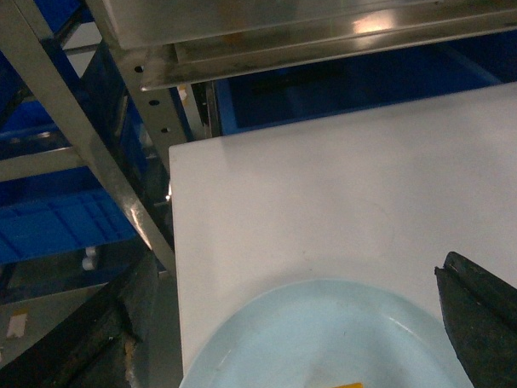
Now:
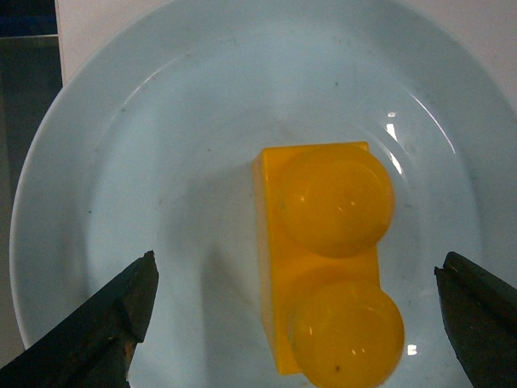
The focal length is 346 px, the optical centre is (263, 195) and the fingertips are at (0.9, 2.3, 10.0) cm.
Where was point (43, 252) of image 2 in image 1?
out of view
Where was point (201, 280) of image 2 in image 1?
out of view
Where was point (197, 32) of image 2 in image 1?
[257, 315]
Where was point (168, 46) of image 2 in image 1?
[242, 327]
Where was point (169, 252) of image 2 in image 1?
out of view
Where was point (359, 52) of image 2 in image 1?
[354, 310]
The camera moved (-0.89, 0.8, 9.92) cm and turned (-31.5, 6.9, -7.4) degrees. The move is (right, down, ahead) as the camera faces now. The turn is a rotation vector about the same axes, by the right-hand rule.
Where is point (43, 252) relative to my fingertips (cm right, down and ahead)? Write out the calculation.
Match in image 1: out of view, so can't triangulate
Depth by eye ≈ 11.0 cm
Right of the camera = (x − centre x) × depth / focal length = (43 − 263) × 11.0 / 346 = -7.0 cm
Down from the camera = (y − centre y) × depth / focal length = (252 − 195) × 11.0 / 346 = 1.8 cm
Offset = (right, down, depth) − fingertips = (-7.0, 1.8, 11.0) − (0.9, 2.3, 10.0) = (-7.9, -0.5, 1.0) cm
Between the fingers? no
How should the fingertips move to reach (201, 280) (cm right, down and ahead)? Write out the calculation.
Match in image 1: out of view, so can't triangulate
Depth by eye ≈ 12.5 cm
Right of the camera = (x − centre x) × depth / focal length = (201 − 263) × 12.5 / 346 = -2.2 cm
Down from the camera = (y − centre y) × depth / focal length = (280 − 195) × 12.5 / 346 = 3.1 cm
Offset = (right, down, depth) − fingertips = (-2.2, 3.1, 12.5) − (0.9, 2.3, 10.0) = (-3.1, 0.8, 2.5) cm
Between the fingers? no
